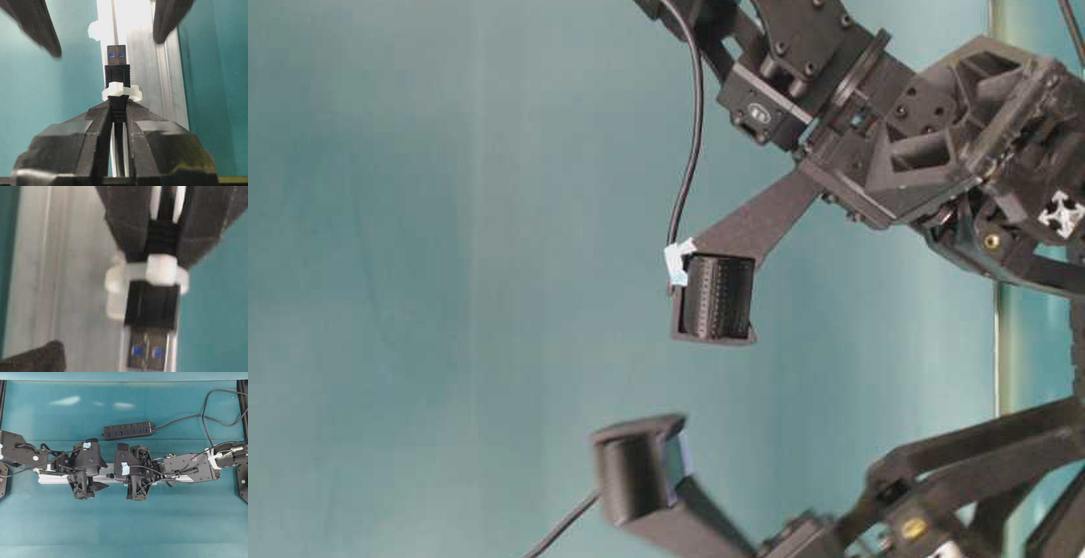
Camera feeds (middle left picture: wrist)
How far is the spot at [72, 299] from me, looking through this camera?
21.7 centimetres

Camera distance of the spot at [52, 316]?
21.5 centimetres

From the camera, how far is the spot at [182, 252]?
16.3 centimetres

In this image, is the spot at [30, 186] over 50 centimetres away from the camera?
No

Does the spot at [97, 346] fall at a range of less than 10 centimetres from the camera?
No

